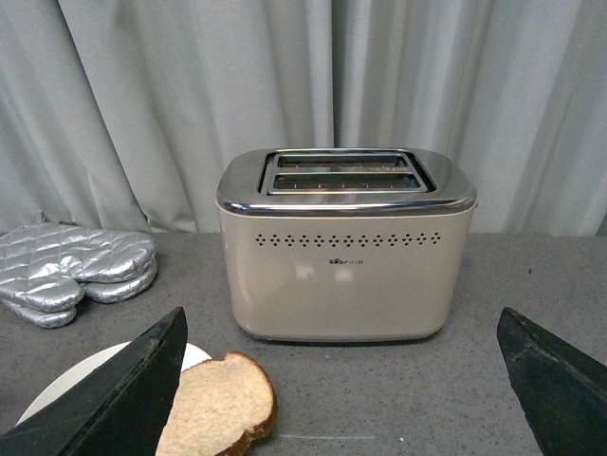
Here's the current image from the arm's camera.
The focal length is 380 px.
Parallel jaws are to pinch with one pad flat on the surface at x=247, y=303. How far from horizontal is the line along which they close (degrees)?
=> 0
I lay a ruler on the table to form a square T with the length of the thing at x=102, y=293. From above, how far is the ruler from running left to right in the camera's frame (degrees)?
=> 63
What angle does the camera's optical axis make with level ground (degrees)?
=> 31
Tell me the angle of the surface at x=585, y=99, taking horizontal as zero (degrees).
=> 89
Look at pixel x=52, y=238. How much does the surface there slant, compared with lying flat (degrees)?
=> 3
